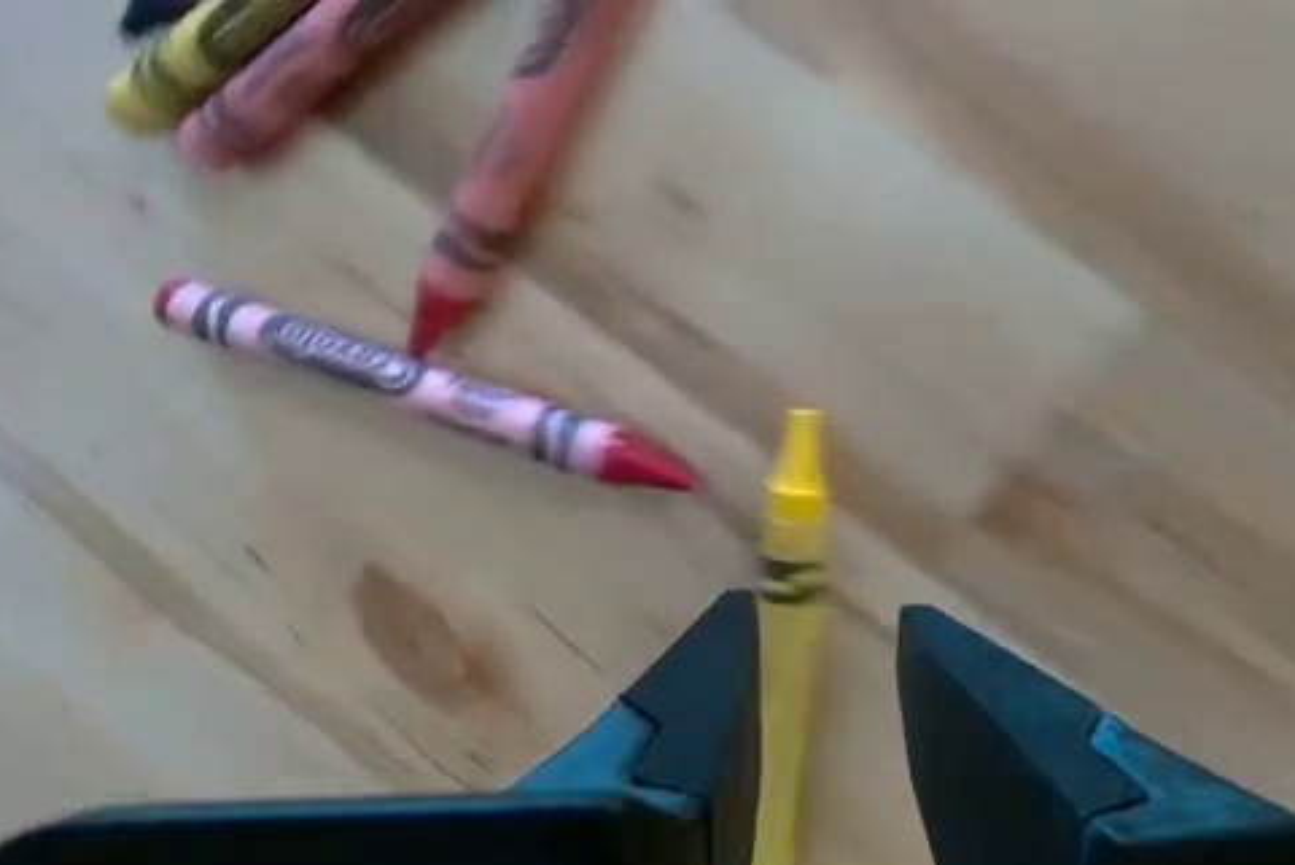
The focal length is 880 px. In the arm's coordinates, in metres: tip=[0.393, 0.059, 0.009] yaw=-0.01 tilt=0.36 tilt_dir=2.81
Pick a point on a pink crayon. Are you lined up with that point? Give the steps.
Pink crayon: pixel (569, 440)
Where the gripper would land: (879, 592)
Offset right in the picture ≈ -0.044 m
Offset up in the picture ≈ 0.021 m
Picture right, in the arm's axes = (cos(yaw), sin(yaw)) = (cos(-0.01), sin(-0.01)) = (1.000, -0.010)
Picture up, in the arm's axes = (-sin(yaw), cos(yaw)) = (0.010, 1.000)
Move = offset right × picture right + offset up × picture up = -0.044 × (1.000, -0.010) + 0.021 × (0.010, 1.000) = (-0.044, 0.021) m
New position = tip + move = (0.393, 0.059) + (-0.044, 0.021) = (0.349, 0.080) m
Distance to move = √((-0.044)² + 0.021²) = 0.049 m
Lined up (within 0.02 m)? 0.049 ≥ 0.02, so no
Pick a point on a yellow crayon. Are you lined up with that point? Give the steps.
Yellow crayon: pixel (795, 524)
Where the gripper would land: (879, 592)
Offset right in the picture ≈ -0.011 m
Offset up in the picture ≈ 0.010 m
Picture right, in the arm's axes = (cos(yaw), sin(yaw)) = (cos(-0.01), sin(-0.01)) = (1.000, -0.010)
Picture up, in the arm's axes = (-sin(yaw), cos(yaw)) = (0.010, 1.000)
Move = offset right × picture right + offset up × picture up = -0.011 × (1.000, -0.010) + 0.010 × (0.010, 1.000) = (-0.011, 0.010) m
New position = tip + move = (0.393, 0.059) + (-0.011, 0.010) = (0.382, 0.069) m
Distance to move = √((-0.011)² + 0.010²) = 0.015 m
Lined up (within 0.02 m)? 0.015 < 0.02, so yes
